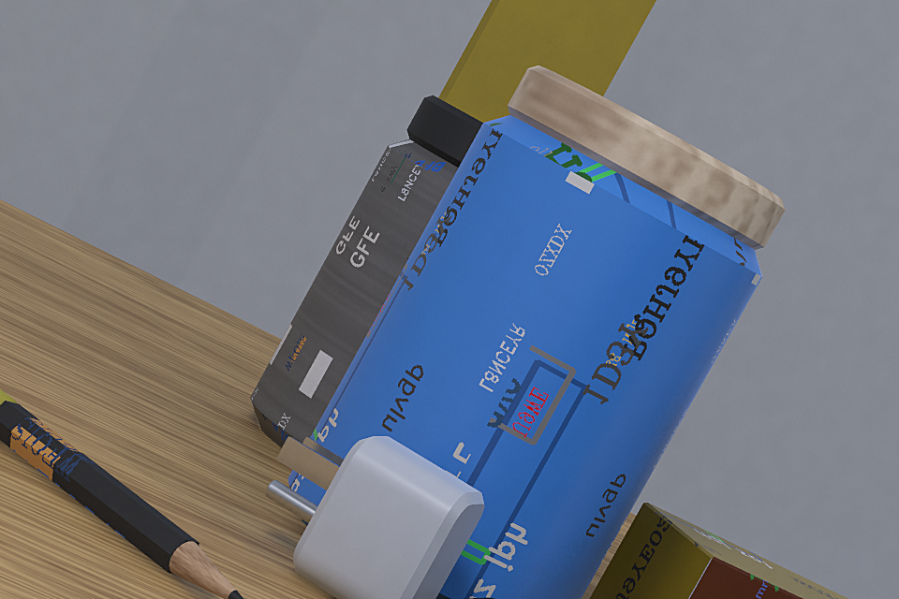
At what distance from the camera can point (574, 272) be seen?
559mm

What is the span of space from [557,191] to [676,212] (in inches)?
1.18

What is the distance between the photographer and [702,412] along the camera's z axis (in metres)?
4.970

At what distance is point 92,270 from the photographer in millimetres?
812

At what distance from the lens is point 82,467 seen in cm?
48.8

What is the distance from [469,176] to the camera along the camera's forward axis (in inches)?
22.93

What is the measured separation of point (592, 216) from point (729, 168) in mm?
37

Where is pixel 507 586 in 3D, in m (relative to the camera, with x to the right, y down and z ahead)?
(0.014, 0.072, 0.570)

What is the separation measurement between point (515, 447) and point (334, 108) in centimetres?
381.0

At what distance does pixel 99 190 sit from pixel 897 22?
1.783 meters

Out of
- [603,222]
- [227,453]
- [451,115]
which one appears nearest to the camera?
[603,222]

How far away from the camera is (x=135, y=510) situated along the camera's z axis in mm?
478

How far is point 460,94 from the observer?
2.920m

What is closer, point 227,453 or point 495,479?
point 495,479

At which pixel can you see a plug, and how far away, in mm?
(376,518), 522 mm

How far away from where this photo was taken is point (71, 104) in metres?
4.110

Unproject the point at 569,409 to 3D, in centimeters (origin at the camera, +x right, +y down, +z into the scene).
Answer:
(3.0, 2.7, 56.3)

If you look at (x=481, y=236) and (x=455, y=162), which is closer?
(x=481, y=236)
